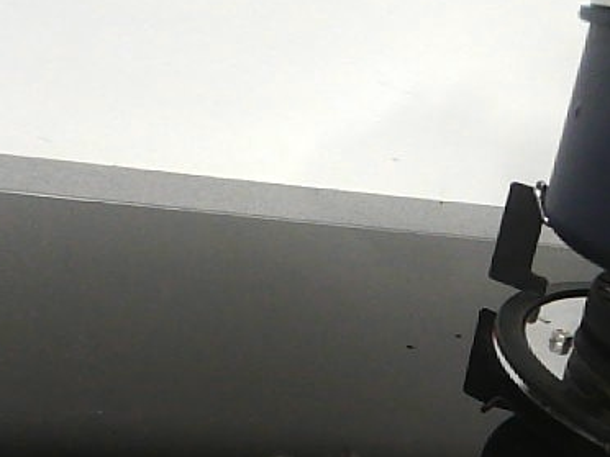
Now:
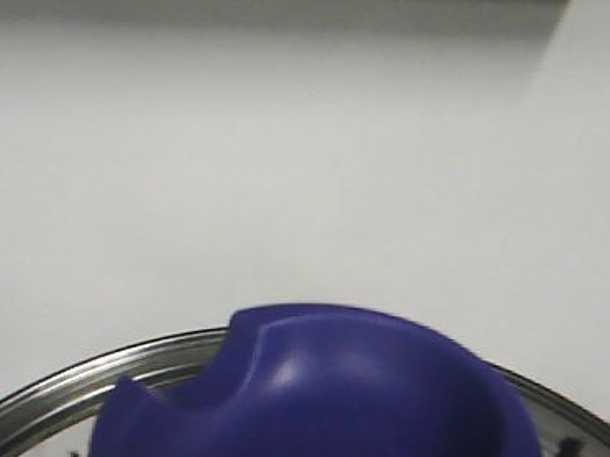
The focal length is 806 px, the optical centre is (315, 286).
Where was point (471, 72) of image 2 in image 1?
out of view
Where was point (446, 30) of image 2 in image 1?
out of view
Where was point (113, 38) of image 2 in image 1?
out of view
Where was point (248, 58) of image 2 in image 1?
out of view
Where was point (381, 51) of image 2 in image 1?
out of view
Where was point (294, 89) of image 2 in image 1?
out of view
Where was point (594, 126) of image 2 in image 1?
out of view
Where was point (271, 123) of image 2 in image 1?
out of view
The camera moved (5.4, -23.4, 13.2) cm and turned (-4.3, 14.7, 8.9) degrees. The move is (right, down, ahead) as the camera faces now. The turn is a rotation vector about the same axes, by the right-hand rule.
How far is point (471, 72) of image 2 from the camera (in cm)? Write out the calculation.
Same point in image 1: out of view, so can't triangulate
Depth by eye ≈ 42.6 cm
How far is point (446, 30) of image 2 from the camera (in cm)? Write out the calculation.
Same point in image 1: out of view, so can't triangulate
Depth by eye ≈ 41.1 cm
